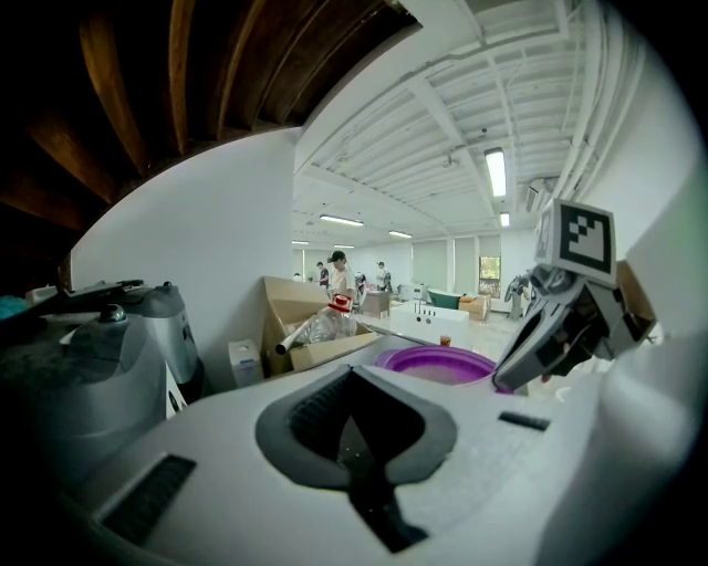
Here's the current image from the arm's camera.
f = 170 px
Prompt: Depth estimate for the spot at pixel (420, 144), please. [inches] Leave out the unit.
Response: 58.8

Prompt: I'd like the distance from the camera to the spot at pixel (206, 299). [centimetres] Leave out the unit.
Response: 92.3

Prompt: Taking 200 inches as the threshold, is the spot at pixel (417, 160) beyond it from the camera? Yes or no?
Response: No.

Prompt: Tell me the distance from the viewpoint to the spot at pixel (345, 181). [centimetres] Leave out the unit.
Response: 233.1

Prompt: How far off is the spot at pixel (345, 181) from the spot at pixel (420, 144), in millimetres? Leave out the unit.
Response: 1213

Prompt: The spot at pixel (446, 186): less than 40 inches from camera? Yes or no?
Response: No.

